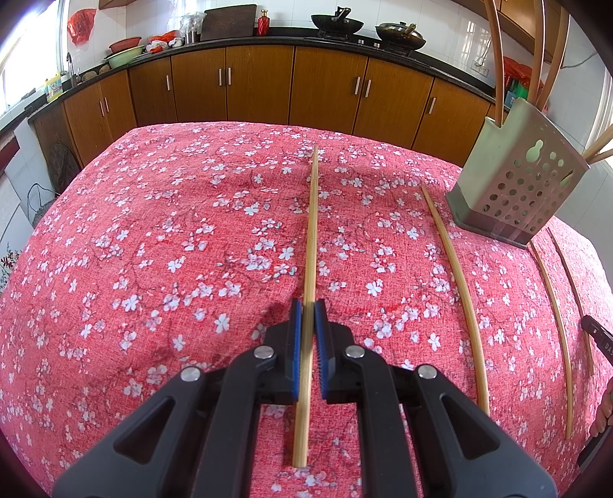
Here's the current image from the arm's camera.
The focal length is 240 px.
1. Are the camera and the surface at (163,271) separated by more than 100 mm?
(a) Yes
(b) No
(a) Yes
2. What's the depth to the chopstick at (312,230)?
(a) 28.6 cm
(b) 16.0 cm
(b) 16.0 cm
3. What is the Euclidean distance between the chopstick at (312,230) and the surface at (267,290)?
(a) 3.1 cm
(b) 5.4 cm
(b) 5.4 cm
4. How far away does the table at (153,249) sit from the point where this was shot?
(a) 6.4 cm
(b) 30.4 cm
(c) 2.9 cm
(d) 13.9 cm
(d) 13.9 cm
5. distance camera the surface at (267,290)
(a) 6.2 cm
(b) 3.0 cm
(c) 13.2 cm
(c) 13.2 cm
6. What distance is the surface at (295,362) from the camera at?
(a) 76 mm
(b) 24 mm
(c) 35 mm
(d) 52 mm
(a) 76 mm
